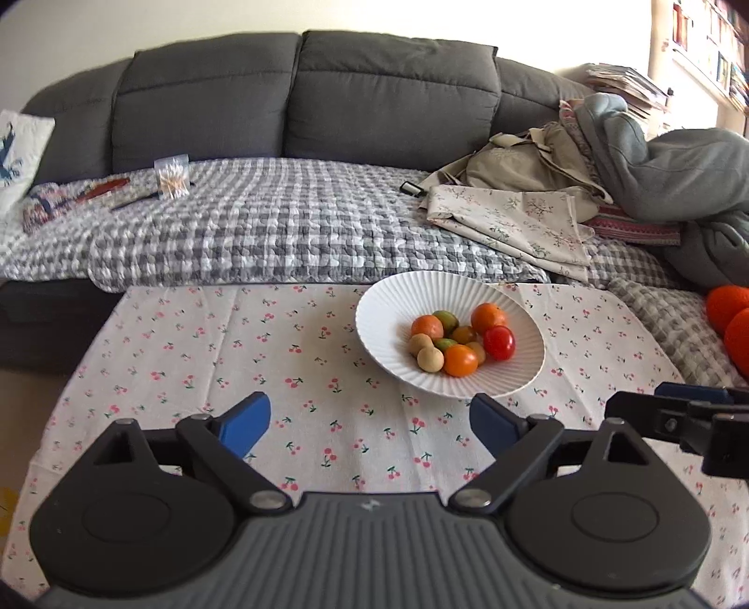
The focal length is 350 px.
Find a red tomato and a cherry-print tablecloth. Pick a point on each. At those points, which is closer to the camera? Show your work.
Red tomato: pixel (499, 342), depth ≈ 34.9 cm
Cherry-print tablecloth: pixel (234, 337), depth ≈ 38.5 cm
Comparison: 34.9 < 38.5
Answer: red tomato
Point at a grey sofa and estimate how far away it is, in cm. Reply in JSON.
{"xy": [299, 93], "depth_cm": 81.9}
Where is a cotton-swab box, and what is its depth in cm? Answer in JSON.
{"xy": [172, 177], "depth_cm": 55.4}
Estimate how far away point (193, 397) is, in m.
0.31
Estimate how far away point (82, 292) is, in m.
0.43
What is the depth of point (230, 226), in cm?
47.8
